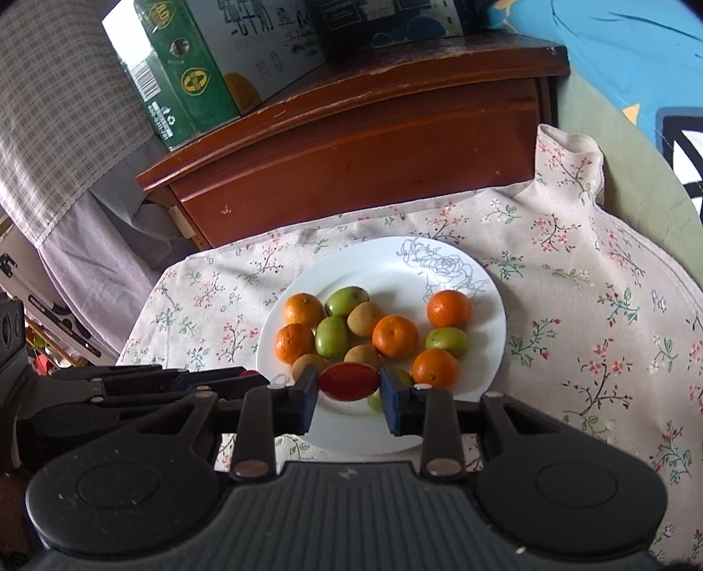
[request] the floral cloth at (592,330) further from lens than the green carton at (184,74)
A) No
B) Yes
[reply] A) No
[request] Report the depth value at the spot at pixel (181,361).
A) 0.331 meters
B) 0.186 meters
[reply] A) 0.331 meters
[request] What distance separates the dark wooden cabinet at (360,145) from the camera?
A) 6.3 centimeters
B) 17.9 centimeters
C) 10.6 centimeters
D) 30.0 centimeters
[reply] D) 30.0 centimeters
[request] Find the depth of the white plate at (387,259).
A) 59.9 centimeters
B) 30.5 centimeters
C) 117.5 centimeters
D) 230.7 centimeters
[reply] B) 30.5 centimeters
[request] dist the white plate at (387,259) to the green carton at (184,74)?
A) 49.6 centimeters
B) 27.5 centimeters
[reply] B) 27.5 centimeters
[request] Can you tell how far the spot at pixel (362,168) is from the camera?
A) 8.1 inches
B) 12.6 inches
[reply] B) 12.6 inches
